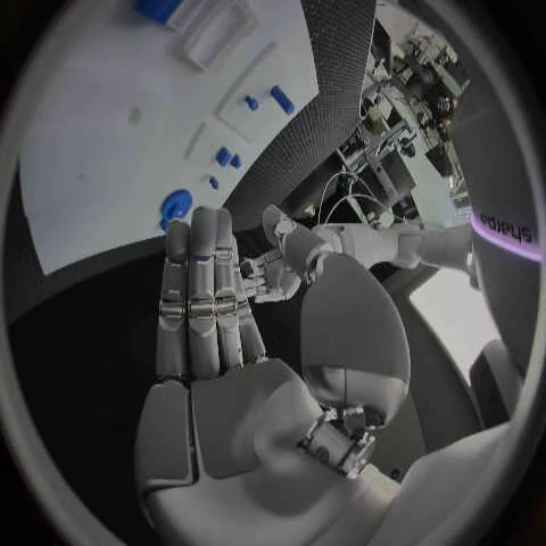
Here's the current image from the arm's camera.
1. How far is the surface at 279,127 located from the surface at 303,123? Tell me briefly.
roughly 8.2 cm
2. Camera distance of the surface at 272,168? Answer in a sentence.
It's 40.0 cm away.
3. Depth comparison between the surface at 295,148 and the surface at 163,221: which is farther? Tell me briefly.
The surface at 295,148.
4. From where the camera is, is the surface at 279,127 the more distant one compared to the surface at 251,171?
No
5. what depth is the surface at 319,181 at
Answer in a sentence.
I'd estimate 126.3 cm.
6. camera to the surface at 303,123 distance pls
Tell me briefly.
29.2 cm, roughly.
